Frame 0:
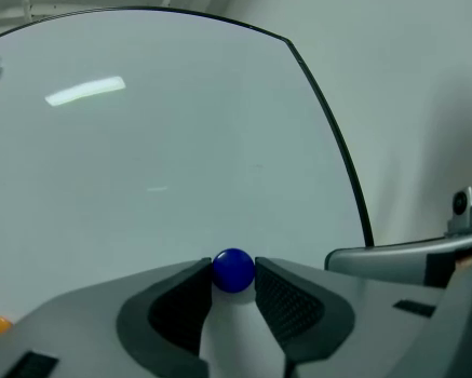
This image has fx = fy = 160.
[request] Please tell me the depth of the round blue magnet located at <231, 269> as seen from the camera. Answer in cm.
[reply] approximately 10.9 cm
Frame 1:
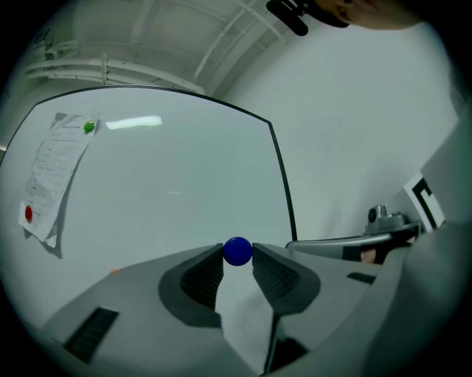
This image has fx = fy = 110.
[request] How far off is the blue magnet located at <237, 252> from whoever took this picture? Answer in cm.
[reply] approximately 10.4 cm
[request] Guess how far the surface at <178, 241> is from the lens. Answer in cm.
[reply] approximately 15.1 cm
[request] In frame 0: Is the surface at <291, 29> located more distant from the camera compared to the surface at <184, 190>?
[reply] yes
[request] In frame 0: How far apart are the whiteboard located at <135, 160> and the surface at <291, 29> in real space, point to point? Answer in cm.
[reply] approximately 57.6 cm
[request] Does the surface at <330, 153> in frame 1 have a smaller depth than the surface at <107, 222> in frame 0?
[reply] no
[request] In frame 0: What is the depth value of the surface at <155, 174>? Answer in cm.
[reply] approximately 11.1 cm
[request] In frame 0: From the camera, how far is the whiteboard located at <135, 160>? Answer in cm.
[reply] approximately 10.9 cm
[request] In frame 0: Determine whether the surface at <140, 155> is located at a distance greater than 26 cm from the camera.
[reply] no
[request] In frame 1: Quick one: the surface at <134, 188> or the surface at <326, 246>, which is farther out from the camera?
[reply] the surface at <134, 188>
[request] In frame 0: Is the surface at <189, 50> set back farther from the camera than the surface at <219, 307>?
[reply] yes
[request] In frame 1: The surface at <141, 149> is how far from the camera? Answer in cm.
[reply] approximately 16.8 cm
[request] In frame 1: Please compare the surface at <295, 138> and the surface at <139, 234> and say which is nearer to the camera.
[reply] the surface at <139, 234>
